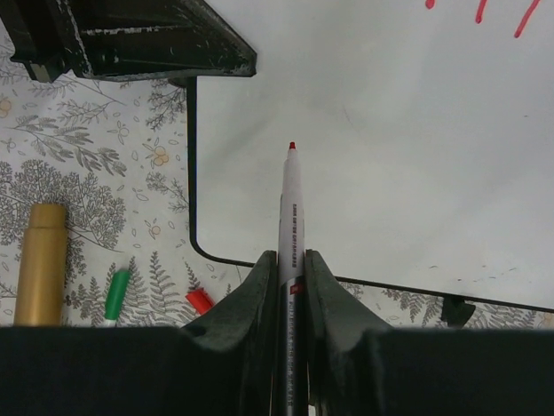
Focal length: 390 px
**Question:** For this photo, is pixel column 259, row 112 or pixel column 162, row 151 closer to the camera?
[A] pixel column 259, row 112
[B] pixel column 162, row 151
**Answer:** [A]

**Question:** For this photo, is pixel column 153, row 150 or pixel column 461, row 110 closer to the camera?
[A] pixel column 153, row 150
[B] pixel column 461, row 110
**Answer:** [B]

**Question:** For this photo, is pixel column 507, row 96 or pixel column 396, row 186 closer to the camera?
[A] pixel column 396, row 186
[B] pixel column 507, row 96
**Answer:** [B]

